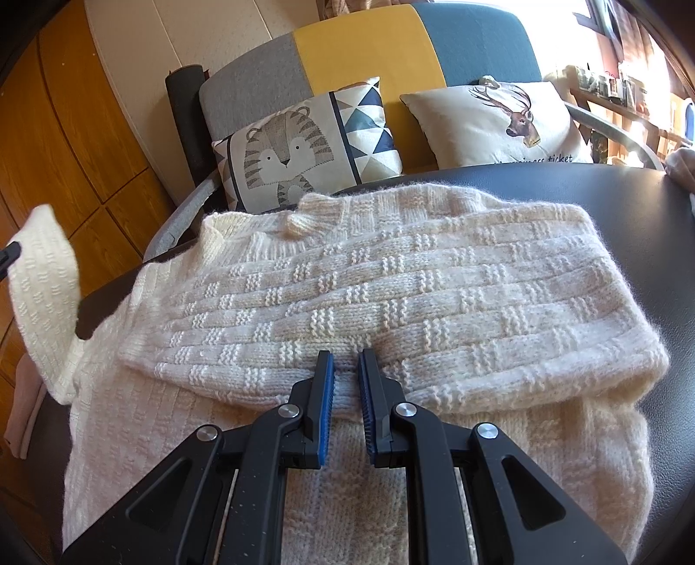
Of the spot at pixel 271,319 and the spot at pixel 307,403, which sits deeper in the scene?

the spot at pixel 271,319

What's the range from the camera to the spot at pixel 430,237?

roughly 5.9 inches

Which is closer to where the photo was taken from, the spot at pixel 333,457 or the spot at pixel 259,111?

the spot at pixel 333,457

